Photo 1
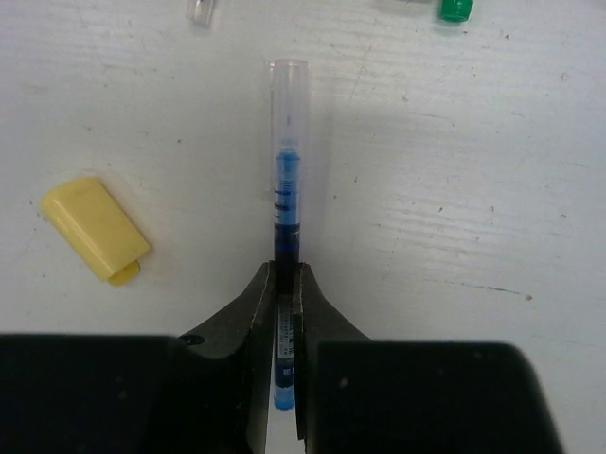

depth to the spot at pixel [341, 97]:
5.3 inches
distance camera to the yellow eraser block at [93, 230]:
5.6 inches
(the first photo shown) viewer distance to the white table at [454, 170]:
5.4 inches
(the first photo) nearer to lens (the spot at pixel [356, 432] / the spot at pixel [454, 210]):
the spot at pixel [356, 432]
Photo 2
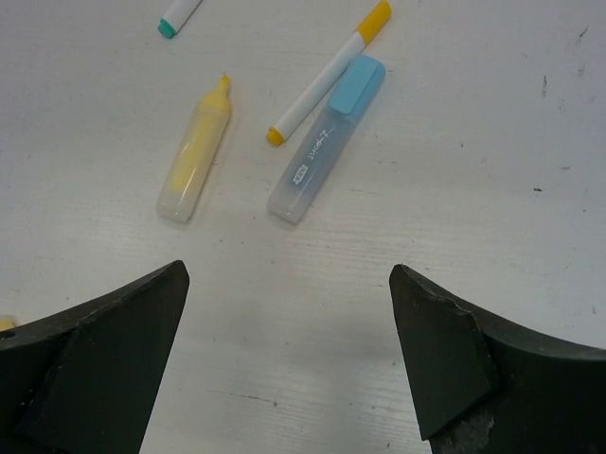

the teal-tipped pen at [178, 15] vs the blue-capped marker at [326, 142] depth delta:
1.5 inches
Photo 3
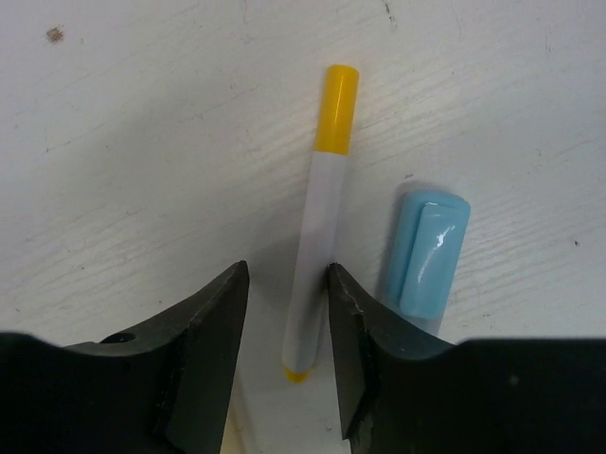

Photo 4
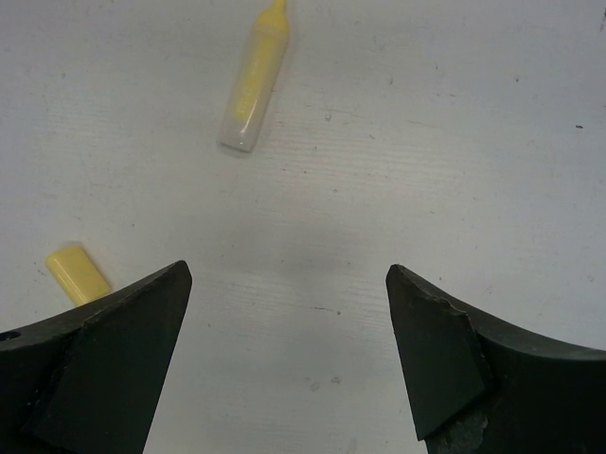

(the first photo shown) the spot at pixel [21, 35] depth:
5.6 inches
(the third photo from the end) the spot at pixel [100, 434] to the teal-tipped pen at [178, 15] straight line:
11.0 inches
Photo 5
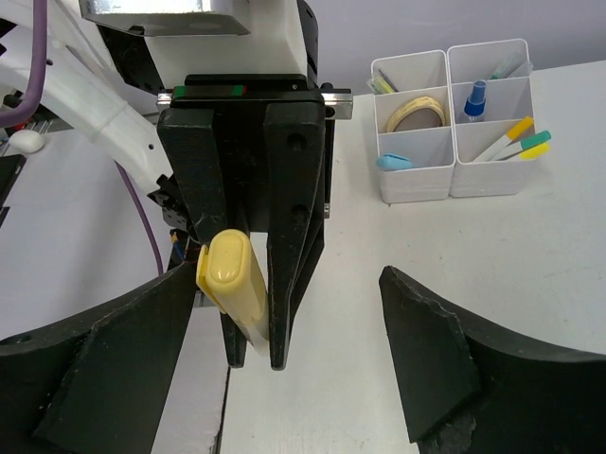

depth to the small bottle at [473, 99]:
17.5 inches
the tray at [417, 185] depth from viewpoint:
19.3 inches
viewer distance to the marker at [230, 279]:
4.6 inches
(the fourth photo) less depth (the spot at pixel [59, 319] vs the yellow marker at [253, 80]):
the spot at pixel [59, 319]
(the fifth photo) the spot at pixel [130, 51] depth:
9.1 inches
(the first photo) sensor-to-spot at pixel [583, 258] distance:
5.6 inches
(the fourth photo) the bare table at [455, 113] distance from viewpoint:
9.5 inches
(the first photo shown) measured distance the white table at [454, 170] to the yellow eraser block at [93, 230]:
5.5 inches
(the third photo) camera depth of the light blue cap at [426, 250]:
5.1 inches
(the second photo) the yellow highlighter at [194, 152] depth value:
9.4 inches
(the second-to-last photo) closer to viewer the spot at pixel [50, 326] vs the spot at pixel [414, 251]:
the spot at pixel [50, 326]
